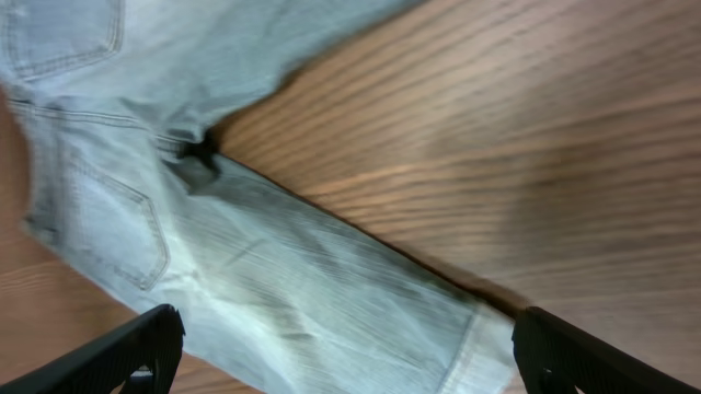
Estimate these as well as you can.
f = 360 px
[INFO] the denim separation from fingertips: 21.4 cm
